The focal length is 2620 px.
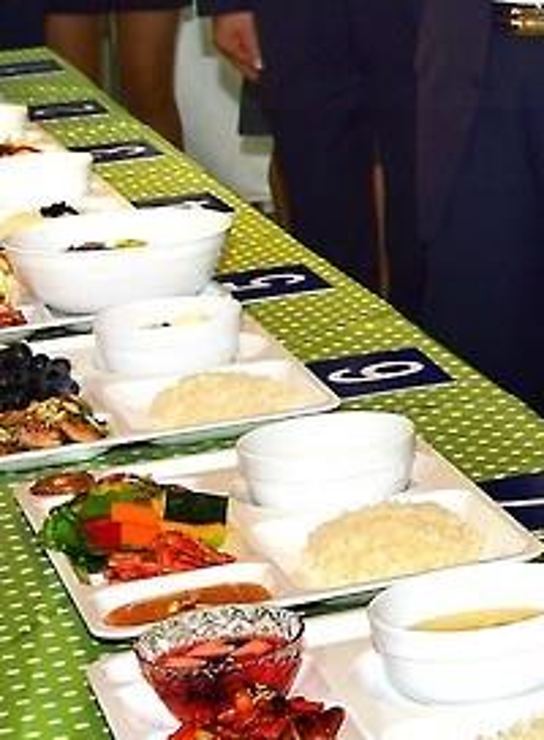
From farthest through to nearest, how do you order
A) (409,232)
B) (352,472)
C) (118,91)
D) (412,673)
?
(118,91) → (409,232) → (352,472) → (412,673)

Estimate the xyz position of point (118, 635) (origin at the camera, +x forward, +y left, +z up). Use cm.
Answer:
(168, 10, -17)

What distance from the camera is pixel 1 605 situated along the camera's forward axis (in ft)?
5.98

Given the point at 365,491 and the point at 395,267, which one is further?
the point at 395,267

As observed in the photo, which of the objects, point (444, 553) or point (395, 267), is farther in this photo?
point (395, 267)

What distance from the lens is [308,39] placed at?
4423 millimetres

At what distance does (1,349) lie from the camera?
2258mm

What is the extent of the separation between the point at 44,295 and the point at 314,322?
10.0 inches

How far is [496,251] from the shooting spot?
3.45m

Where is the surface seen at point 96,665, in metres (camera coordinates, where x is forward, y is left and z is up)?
(1.65, 0.11, -0.18)

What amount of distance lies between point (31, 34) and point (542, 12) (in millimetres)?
1783

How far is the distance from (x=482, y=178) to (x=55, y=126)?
62 cm

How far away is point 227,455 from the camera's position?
6.73 feet

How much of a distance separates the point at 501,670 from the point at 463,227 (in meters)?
1.99

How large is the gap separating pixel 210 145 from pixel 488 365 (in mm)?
2915

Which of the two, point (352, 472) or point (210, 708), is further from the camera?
point (352, 472)

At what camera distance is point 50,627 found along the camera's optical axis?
178 centimetres

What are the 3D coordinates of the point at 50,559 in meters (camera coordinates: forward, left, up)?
(1.87, 0.16, -0.13)

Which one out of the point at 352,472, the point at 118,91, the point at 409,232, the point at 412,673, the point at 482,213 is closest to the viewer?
the point at 412,673

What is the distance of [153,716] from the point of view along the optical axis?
5.17 ft

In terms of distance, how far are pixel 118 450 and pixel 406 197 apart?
2377mm

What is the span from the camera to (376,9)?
170 inches

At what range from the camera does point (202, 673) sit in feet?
5.07
